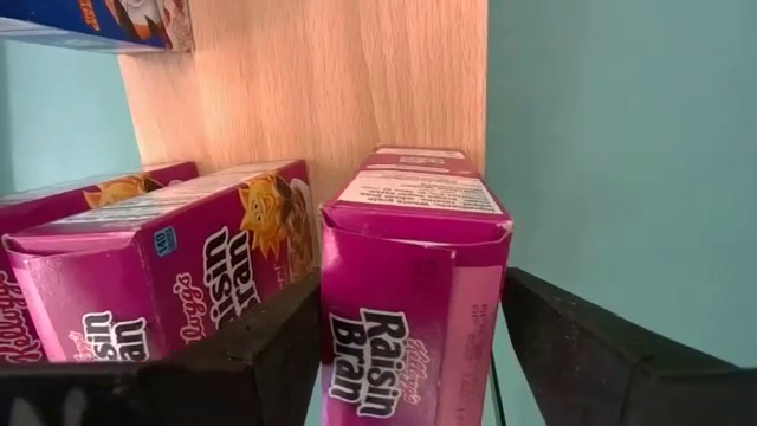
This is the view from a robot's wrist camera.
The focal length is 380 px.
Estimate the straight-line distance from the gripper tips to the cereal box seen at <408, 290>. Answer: That's about 28 millimeters.
